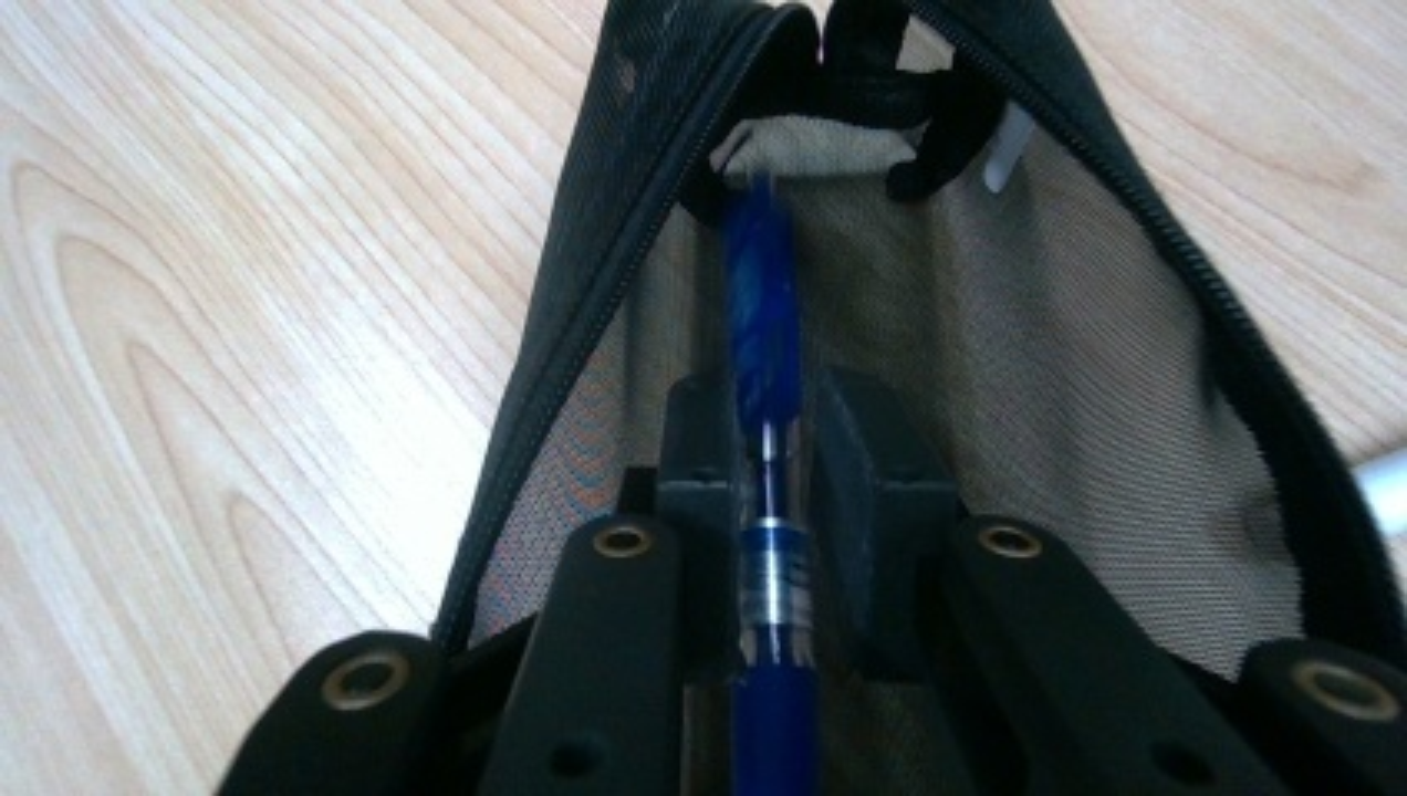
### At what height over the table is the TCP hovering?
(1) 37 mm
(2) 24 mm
1

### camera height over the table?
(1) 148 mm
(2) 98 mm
1

